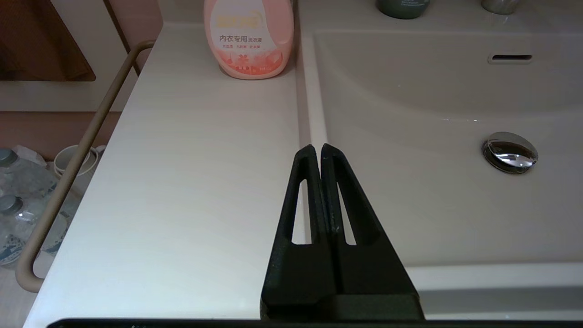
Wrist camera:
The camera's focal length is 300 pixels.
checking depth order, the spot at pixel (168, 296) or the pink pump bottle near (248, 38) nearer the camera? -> spot at pixel (168, 296)
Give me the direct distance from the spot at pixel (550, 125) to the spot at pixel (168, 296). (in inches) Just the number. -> 23.1
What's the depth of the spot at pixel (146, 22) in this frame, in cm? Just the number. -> 54.8
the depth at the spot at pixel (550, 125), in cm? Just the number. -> 46.1
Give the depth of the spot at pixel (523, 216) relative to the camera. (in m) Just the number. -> 0.366
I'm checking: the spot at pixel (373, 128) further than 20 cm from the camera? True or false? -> True
